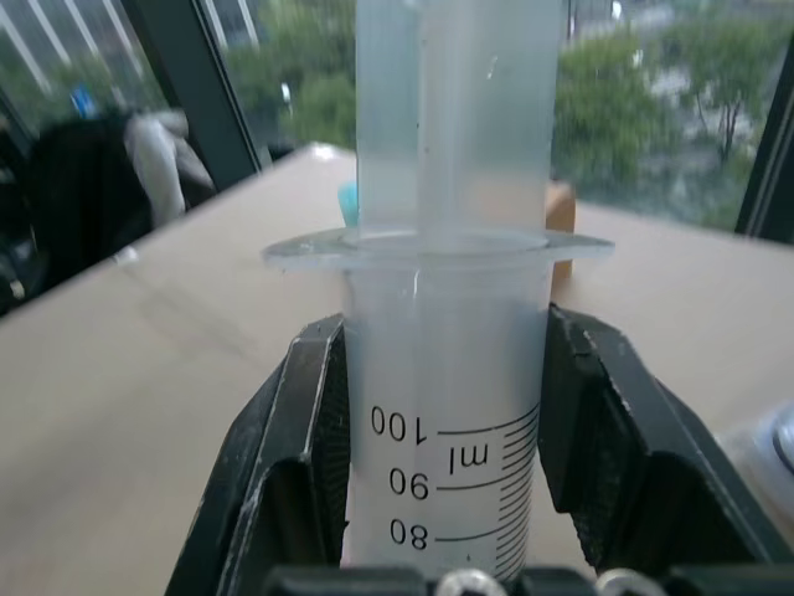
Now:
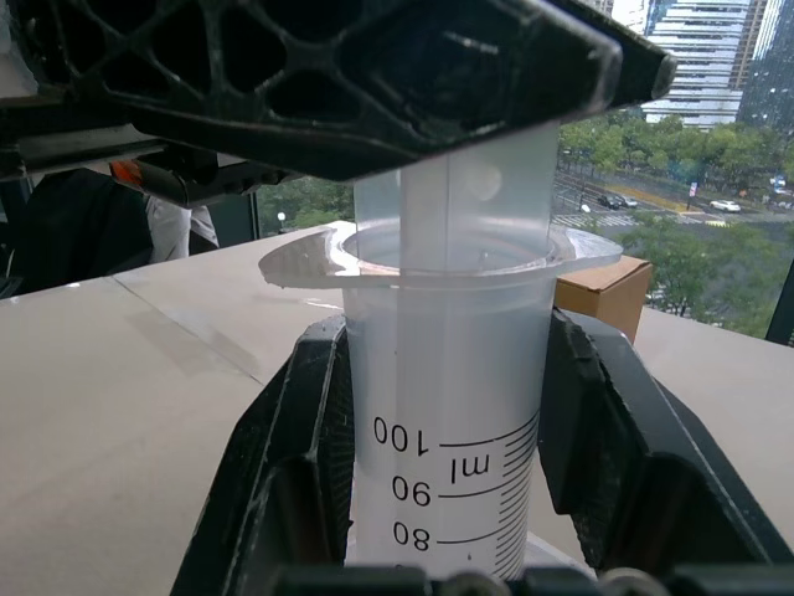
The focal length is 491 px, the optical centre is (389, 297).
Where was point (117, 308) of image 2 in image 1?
[127, 298]
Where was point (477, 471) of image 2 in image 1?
moved
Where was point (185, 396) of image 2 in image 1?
[194, 384]
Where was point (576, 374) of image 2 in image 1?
on the gripper
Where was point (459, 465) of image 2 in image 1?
moved
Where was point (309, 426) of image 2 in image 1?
on the gripper
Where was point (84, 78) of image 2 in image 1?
out of view
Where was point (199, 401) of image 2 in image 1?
[205, 388]
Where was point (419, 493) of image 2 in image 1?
moved
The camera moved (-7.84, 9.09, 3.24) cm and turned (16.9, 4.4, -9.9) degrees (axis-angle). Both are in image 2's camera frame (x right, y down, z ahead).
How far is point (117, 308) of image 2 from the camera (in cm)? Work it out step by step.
Same point in image 1: (127, 298)
Lens distortion: small
Corrected for the turn = (127, 298) rotated by (-16.9, -4.4, 9.9) degrees = (58, 397)
Parallax in y = 397 - 308 = 89 px
Pixels from centre = 397 - 297 = 100 px
Depth = (focal length · move down - pixels from centre · move ahead) / parallax = (491 · 9.09 - 100 · 3.24) / 89 = (4463.19 - 324) / 89 = 4139.19 / 89 = 46.5 cm
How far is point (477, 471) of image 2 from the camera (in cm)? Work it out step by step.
Same point in image 1: it moved, so can't triangulate
Depth ≈ 8.0 cm
